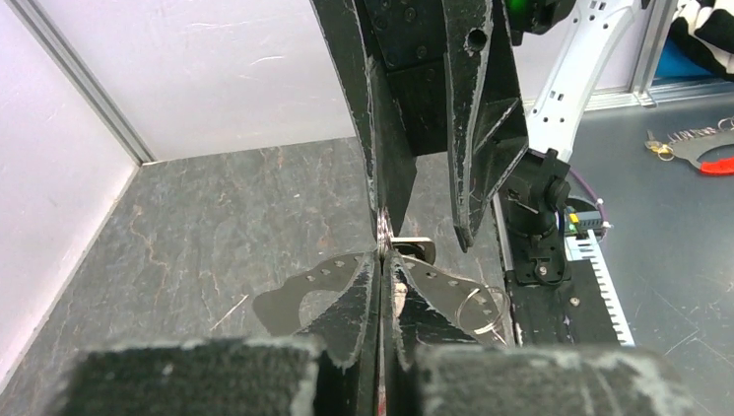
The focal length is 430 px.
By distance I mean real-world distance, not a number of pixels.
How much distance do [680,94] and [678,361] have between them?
1.673 ft

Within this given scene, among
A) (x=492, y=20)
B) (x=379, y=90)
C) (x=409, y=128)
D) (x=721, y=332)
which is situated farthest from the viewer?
(x=721, y=332)

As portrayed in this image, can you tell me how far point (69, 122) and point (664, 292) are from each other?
3.239ft

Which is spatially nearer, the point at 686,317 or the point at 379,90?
the point at 379,90

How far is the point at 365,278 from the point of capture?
119mm

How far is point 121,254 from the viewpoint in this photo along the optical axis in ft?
2.46

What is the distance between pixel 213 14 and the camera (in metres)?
0.72

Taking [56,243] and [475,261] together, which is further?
[56,243]

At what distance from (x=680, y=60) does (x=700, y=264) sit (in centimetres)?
41.3

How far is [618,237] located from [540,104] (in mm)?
226

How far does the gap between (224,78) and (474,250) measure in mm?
560

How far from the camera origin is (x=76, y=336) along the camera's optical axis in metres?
0.65

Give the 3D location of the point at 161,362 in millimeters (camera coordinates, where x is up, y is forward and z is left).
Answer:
(-12, 34, 16)

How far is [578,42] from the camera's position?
0.46 meters

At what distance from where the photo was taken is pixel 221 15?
0.72m

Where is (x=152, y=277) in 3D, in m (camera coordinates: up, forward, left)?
(-0.112, 0.699, 0.344)

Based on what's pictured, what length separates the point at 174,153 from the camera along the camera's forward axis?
3.135ft

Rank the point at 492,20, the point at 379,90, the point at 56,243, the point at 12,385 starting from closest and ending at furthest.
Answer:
the point at 492,20 < the point at 379,90 < the point at 12,385 < the point at 56,243

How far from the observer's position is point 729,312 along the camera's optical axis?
0.47 m

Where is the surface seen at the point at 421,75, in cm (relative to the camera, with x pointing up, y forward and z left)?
(6.5, 20.6, -2.7)

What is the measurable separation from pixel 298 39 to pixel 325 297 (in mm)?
447

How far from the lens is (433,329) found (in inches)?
3.27

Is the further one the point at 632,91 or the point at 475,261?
the point at 632,91
